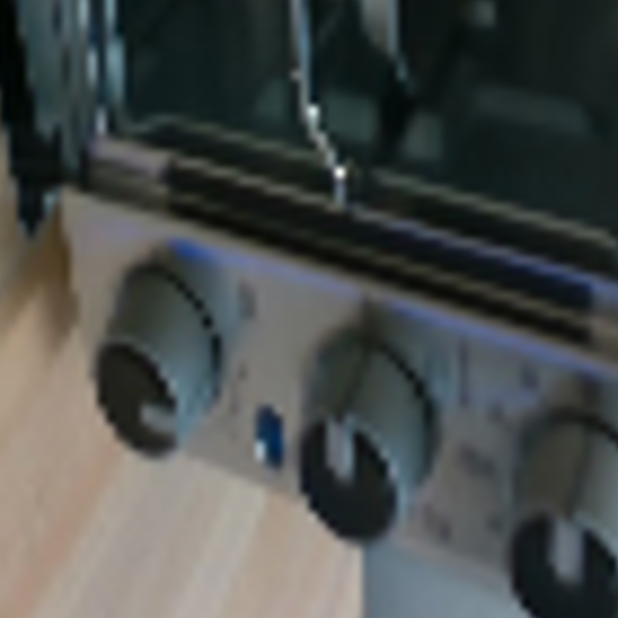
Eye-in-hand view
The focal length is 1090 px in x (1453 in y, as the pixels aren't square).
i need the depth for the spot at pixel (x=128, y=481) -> Around 43.5 cm.
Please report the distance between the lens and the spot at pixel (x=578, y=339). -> Around 28.3 cm.
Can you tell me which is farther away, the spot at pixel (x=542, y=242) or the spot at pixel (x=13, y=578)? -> The spot at pixel (x=13, y=578).
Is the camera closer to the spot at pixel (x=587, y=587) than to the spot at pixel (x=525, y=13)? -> Yes.
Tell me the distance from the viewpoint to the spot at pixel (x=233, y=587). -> Around 55.2 cm.
